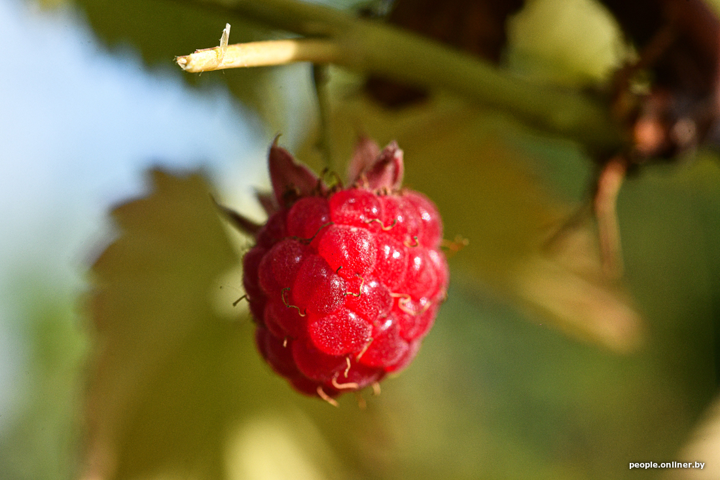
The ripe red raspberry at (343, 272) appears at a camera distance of 2.8 inches.
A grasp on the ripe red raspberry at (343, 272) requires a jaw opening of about 0.7 inches.
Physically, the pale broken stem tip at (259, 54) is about 0.5 inches in length.
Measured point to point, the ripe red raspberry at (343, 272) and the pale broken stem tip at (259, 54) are 0.8 inches apart.
